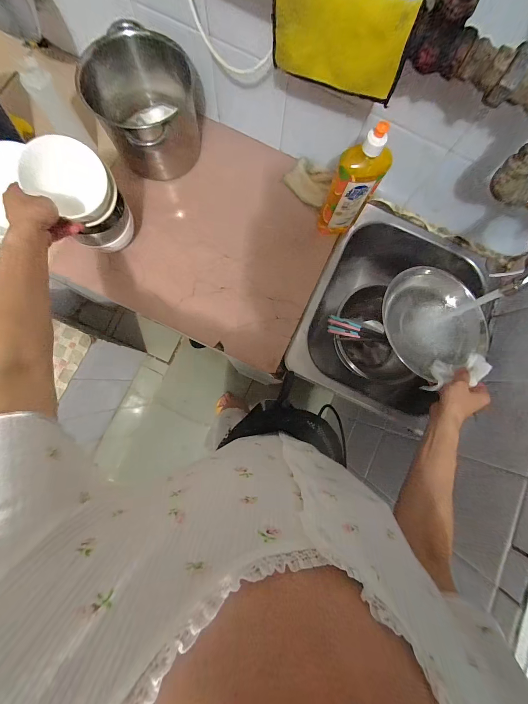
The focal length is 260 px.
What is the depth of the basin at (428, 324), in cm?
47.6
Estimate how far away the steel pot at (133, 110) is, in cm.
49.4
